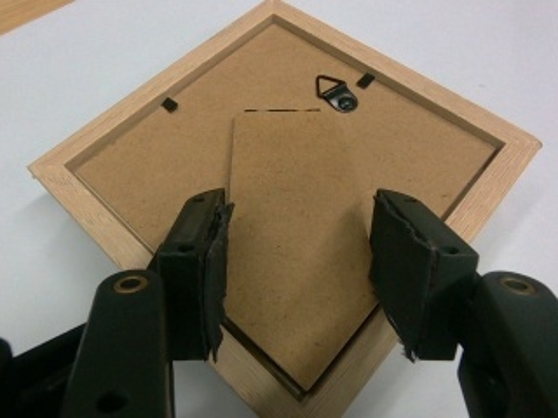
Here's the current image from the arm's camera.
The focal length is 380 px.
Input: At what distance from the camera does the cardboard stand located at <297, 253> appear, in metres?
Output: Around 0.096 metres
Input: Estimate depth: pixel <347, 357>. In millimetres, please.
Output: Around 85 millimetres
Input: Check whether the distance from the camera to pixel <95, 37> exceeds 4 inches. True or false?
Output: True
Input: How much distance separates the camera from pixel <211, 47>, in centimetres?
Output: Around 14.1 centimetres
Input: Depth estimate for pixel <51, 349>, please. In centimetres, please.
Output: Around 6.3 centimetres
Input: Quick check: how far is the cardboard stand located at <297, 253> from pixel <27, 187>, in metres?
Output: Around 0.125 metres
